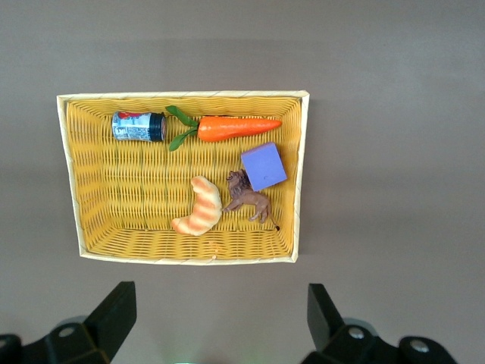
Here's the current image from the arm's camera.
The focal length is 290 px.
Input: If I drew a straight line from the yellow wicker basket at x=130, y=186 to the carrot toy at x=213, y=128, how long would it be? Measure in inches. Digits only.
Output: 7.7
Input: The yellow wicker basket at x=130, y=186 — how wide is it in reality? Measure in inches. Digits only.
Output: 14.9
Input: Distance of the carrot toy at x=213, y=128 from the lens? Measure in inches. Digits only.
Output: 19.1
